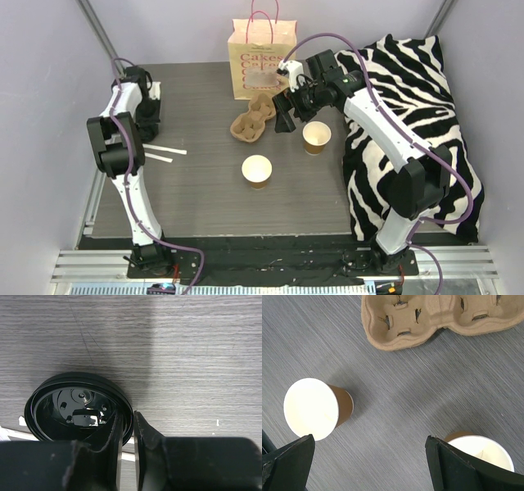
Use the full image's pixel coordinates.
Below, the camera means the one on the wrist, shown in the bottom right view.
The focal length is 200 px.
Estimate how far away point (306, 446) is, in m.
0.132
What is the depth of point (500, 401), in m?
0.295
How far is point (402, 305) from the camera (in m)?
0.303
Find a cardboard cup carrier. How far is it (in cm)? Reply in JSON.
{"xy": [439, 320], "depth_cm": 26.3}
